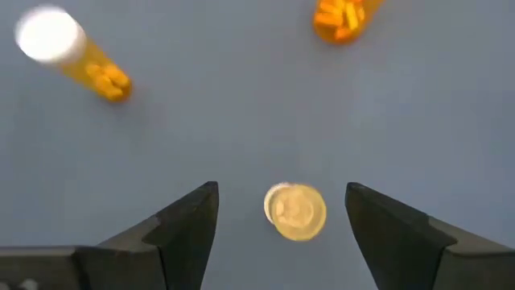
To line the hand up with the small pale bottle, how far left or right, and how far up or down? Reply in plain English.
The in-plane displacement between the gripper axis and the small pale bottle amounts to 5 millimetres right and 7 millimetres down.

